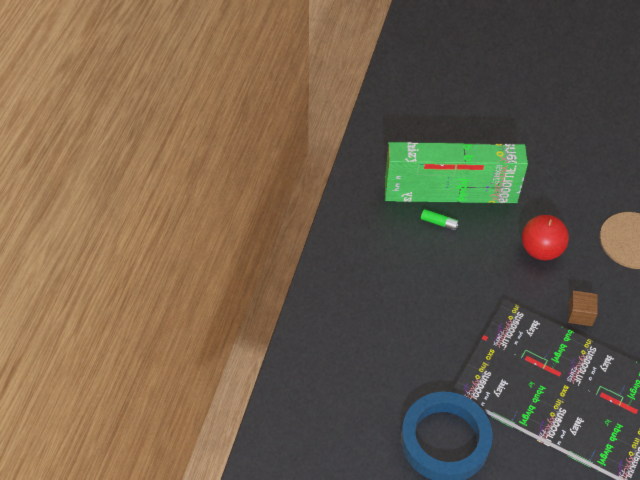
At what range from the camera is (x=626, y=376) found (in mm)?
1262

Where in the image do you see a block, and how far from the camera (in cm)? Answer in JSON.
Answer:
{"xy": [582, 308], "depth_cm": 129.8}

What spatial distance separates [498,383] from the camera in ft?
4.11

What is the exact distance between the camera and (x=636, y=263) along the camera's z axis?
1.37m

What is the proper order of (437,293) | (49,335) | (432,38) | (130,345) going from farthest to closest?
(432,38)
(130,345)
(437,293)
(49,335)

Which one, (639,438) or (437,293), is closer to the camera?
(639,438)

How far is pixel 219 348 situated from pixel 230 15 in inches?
28.86

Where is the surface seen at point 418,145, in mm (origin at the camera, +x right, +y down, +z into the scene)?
(133, -128, 1383)

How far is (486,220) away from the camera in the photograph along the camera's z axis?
4.652 feet

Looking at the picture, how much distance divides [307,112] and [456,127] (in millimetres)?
908

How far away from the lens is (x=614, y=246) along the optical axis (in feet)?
4.56

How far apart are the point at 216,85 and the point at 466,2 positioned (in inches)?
17.20

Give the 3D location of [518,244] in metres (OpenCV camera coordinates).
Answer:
(0.271, 0.006, 1.394)

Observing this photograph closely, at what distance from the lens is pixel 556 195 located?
1.45 metres

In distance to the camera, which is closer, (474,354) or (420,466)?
(420,466)

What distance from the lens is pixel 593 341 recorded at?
4.234ft

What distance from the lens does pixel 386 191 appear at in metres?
1.42

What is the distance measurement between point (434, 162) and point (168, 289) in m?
0.49
